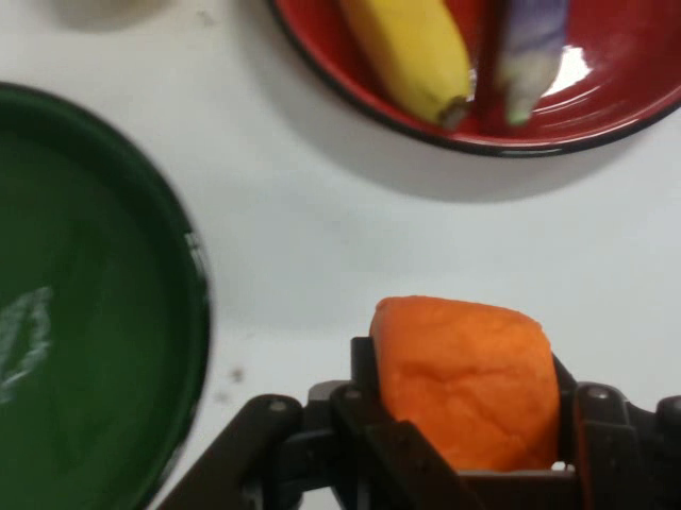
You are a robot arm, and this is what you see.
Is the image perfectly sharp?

No, it's somewhat blurry.

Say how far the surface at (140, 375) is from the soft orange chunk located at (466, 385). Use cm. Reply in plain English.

Best guess: 18.9 cm.

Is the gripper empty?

No, it's holding something orange.

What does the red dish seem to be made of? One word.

Enamel

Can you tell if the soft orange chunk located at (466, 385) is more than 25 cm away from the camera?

Nope

